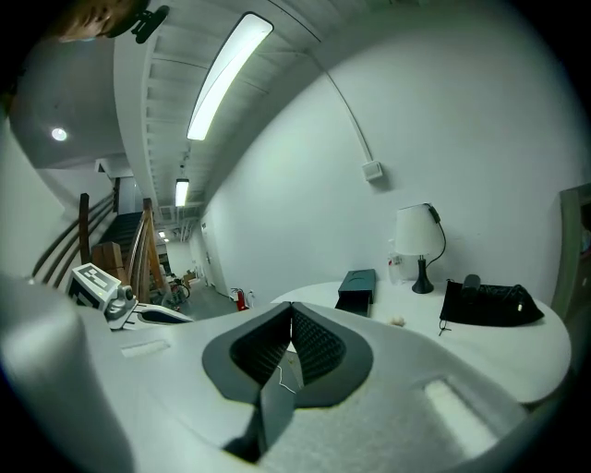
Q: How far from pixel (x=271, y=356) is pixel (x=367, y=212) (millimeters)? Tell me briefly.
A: Best guess: 781mm.
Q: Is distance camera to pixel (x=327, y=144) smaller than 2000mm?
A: Yes
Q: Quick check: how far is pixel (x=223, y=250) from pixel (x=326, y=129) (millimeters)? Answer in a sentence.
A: It's about 2489mm.
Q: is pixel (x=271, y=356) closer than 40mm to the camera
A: No
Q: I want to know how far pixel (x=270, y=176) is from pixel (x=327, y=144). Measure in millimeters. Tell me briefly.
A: Estimated: 607mm.
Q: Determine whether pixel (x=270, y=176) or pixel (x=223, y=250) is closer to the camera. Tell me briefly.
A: Pixel (x=270, y=176), by the look of it.
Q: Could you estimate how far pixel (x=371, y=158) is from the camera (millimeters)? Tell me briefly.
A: About 630mm.
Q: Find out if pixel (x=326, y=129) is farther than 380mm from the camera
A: Yes
